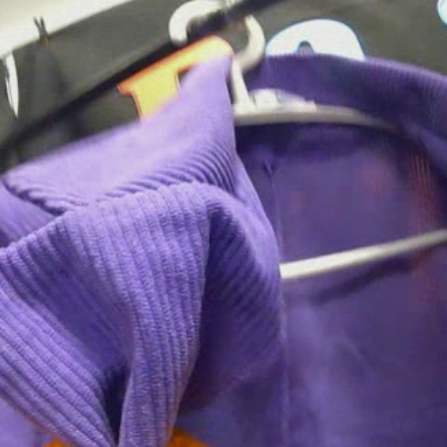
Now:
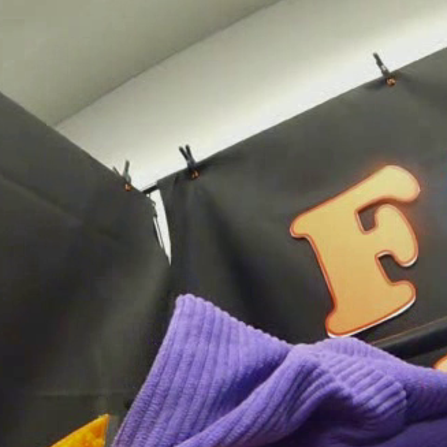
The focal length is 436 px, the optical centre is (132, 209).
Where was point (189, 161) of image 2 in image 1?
[41, 32]
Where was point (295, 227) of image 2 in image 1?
[124, 85]
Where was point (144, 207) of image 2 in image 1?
out of view
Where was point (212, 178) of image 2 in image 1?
[59, 45]
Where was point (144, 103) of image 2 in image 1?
out of view
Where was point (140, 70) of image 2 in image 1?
out of view
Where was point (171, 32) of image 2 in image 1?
out of view
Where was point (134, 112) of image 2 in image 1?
out of view
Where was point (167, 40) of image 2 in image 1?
out of view
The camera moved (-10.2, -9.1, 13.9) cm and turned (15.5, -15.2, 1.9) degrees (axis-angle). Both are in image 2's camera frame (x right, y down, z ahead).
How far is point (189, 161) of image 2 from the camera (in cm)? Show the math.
In image 1: (41, 32)
Lens distortion: too large to triangulate
Depth by eye ≈ 105.5 cm
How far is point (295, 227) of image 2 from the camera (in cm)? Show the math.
In image 1: (124, 85)
Lens distortion: too large to triangulate
Depth by eye ≈ 80.3 cm
